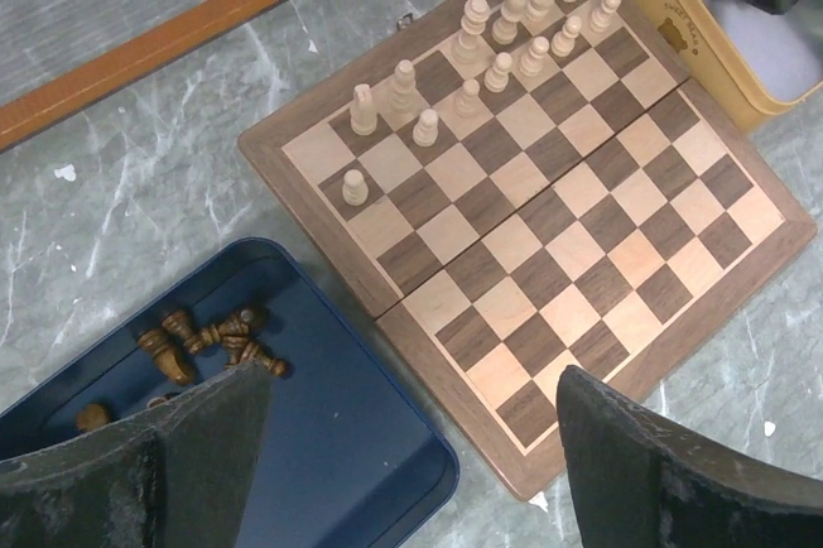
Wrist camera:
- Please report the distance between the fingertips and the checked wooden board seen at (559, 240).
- Approx. 23.3 cm
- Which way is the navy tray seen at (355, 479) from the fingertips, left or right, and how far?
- 4.3 cm left
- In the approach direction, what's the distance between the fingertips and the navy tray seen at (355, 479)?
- Approx. 5.0 cm
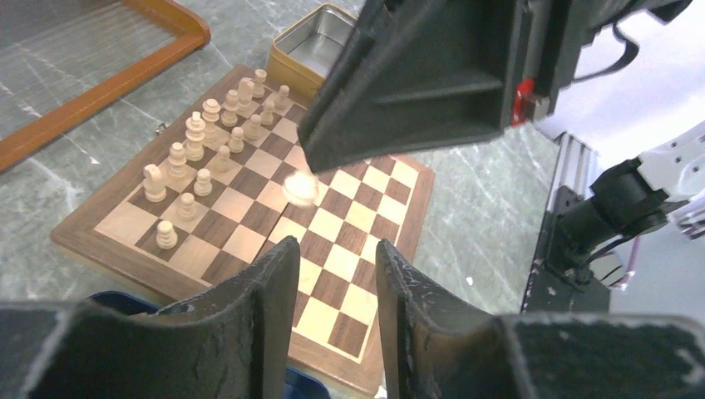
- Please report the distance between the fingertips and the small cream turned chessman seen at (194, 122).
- Approx. 22.9 cm
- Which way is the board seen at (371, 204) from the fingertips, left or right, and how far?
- 2.7 cm right
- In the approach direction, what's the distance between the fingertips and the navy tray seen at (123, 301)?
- Approx. 1.9 cm
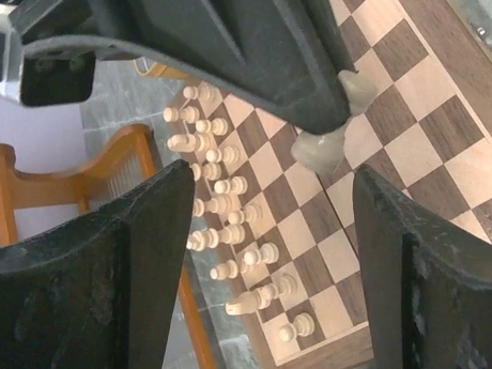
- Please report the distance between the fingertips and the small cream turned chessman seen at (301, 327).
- Approx. 23.8 cm
